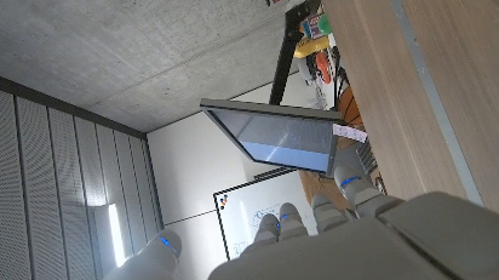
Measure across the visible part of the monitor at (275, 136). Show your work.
Physical span ≈ 34.8 cm
Endpoints: (222, 130), (335, 143)
Apparent span = √((335 − 222)² + (143 − 130)²) = 114 px
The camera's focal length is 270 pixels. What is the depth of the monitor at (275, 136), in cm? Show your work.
Depth = focal length × physical span / apparent span = 270 × 34.8 / 114 = 82.4 cm
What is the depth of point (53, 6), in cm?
116.7
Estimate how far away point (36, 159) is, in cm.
155.6
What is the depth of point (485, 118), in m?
0.188
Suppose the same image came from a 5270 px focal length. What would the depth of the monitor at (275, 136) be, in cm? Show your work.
Depth = focal length × physical span / apparent span = 5270 × 34.8 / 114 = 1608.7 cm
